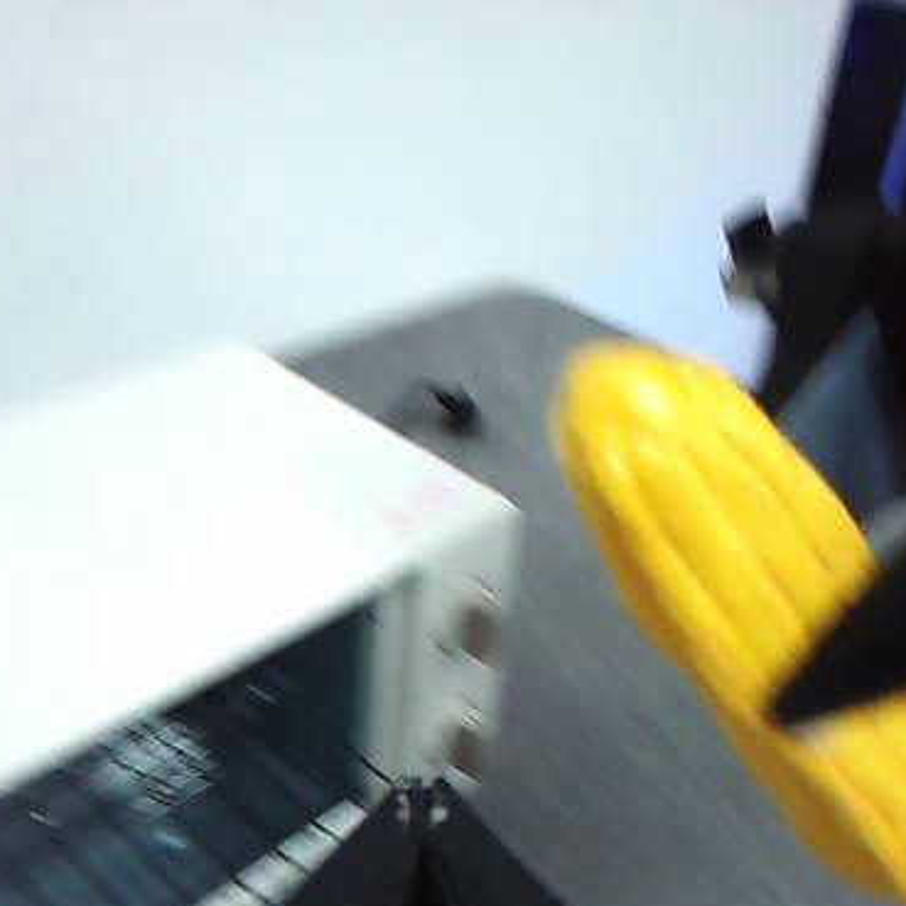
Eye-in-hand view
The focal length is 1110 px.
Prompt: left or right for the oven at (35,590)
[a] right
[b] left
Response: [b] left

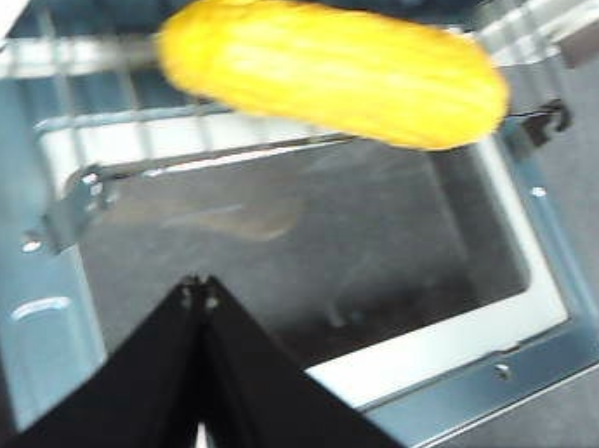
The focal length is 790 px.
Prompt: left or right for the corn at (332,72)
[a] right
[b] left
Response: [a] right

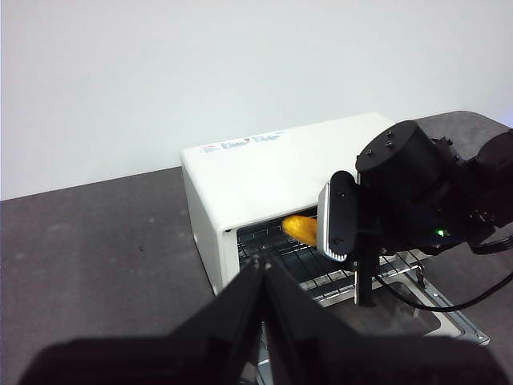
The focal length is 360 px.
Prompt: left or right for the corn at (301,229)
[a] left
[b] right
Response: [b] right

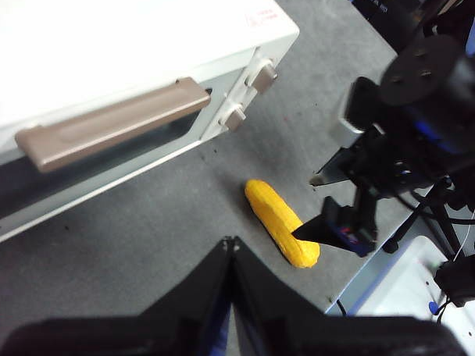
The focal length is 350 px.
Prompt: left or right for the oven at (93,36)
[a] left
[b] right
Response: [a] left

